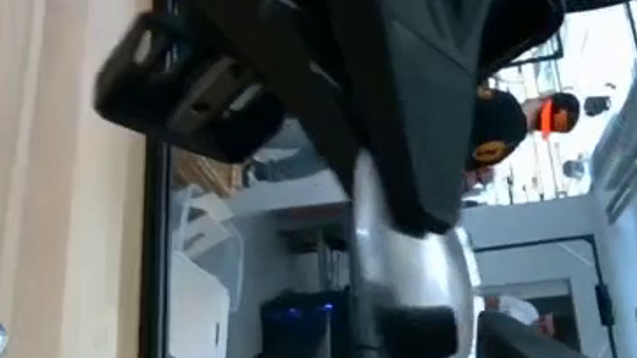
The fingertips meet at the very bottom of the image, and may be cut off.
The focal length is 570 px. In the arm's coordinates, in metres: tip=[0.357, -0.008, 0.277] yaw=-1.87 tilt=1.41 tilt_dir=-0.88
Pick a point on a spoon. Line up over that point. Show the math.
Spoon: pixel (409, 292)
Going straight down, the gripper lands at: (394, 340)
Gap right in the image: about -0.008 m, after correcting for the viewing angle (in raw pixels, the point is right of the landing spot)
Gap up in the image: about 0.006 m
Image right, in the arm's axes = (cos(yaw), sin(yaw)) = (cos(-1.87), sin(-1.87)) = (-0.295, -0.956)
Image up, in the arm's axes = (-sin(yaw), cos(yaw)) = (0.956, -0.295)
Move = gap right * image right + gap up * image up = -0.008 * (-0.295, -0.956) + 0.006 * (0.956, -0.295) = (0.008, 0.006) m
Goal = tip + move = (0.357, -0.008) + (0.008, 0.006) = (0.365, -0.002) m
Length of the move = sqrt(0.008^2 + 0.006^2) = 0.010 m
Already lined up (within 0.02 m)? 0.010 < 0.02, so yes
